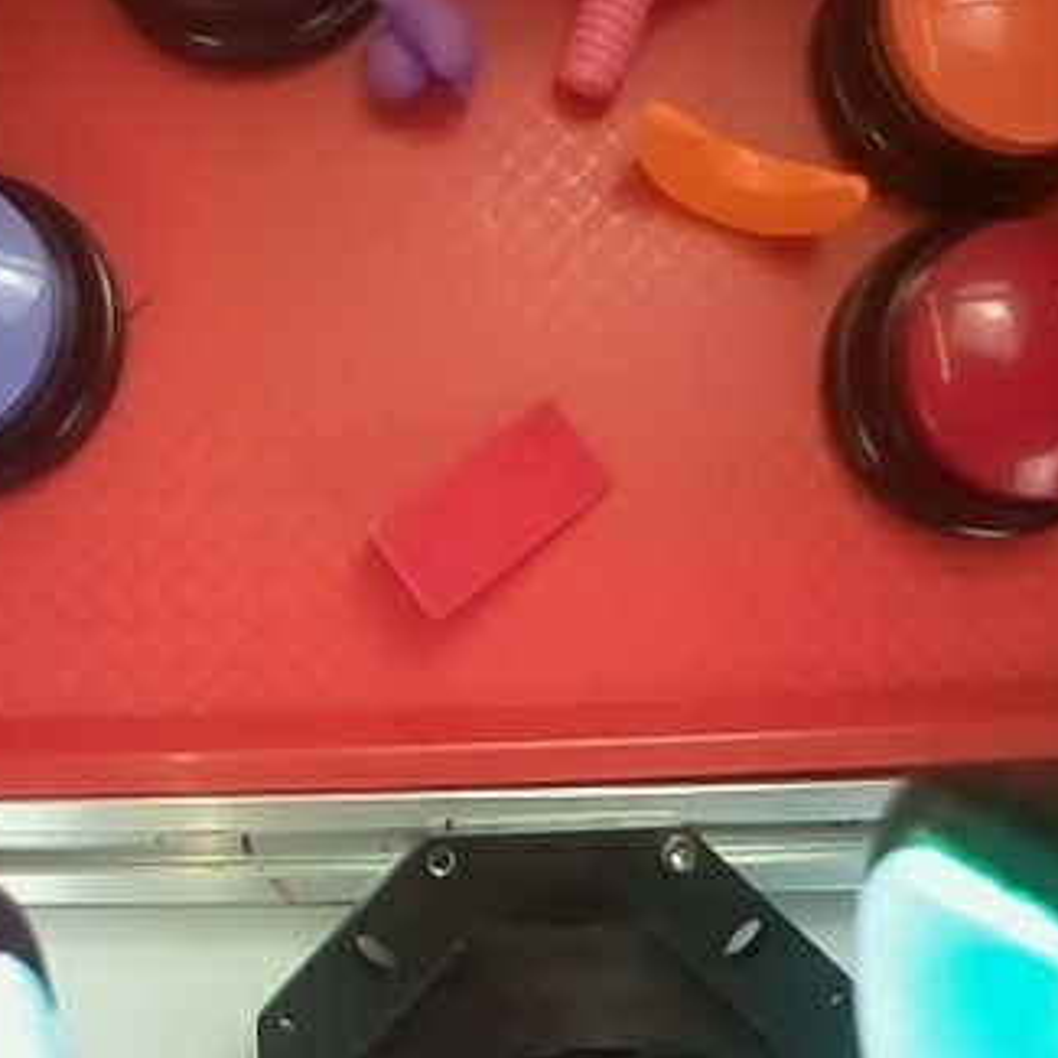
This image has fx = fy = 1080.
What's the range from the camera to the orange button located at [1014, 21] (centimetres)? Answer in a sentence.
The distance between the lens and the orange button located at [1014, 21] is 26.0 cm.
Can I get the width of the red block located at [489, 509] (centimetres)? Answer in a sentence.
For the red block located at [489, 509], the width is 3.0 cm.
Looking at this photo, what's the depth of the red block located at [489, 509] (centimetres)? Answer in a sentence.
The depth of the red block located at [489, 509] is 28.0 cm.
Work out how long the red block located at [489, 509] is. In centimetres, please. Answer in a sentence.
The actual length of the red block located at [489, 509] is close to 6.2 cm.
